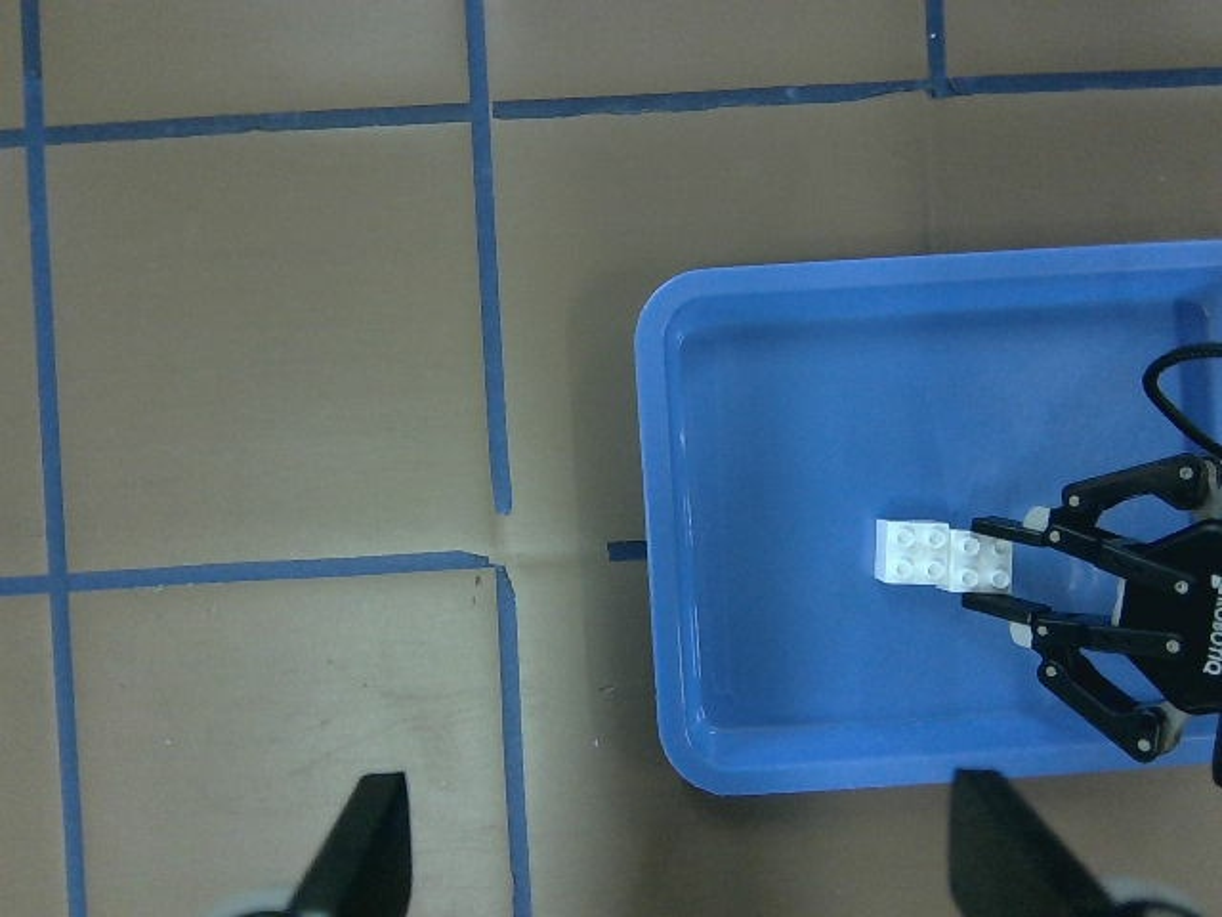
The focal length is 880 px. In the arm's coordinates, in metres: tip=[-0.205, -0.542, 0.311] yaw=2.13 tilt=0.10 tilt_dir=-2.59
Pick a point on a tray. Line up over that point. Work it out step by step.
Tray: at (825, 400)
Spot straight below the gripper: (639, 567)
Offset right in the picture ~ 0.100 m
Offset up in the picture ~ 0.090 m
Picture right, in the arm's axes = (cos(yaw), sin(yaw)) = (cos(2.13), sin(2.13)) = (-0.531, 0.848)
Picture up, in the arm's axes = (-sin(yaw), cos(yaw)) = (-0.848, -0.531)
Move = offset right * picture right + offset up * picture up = 0.100 * (-0.531, 0.848) + 0.090 * (-0.848, -0.531) = (-0.129, 0.037) m
New position = tip + move = (-0.205, -0.542) + (-0.129, 0.037) = (-0.334, -0.505) m
Length of the move = sqrt((-0.129)**2 + 0.037**2) = 0.134 m
Already lined up (within 0.02 m)? 0.134 >= 0.02, so no
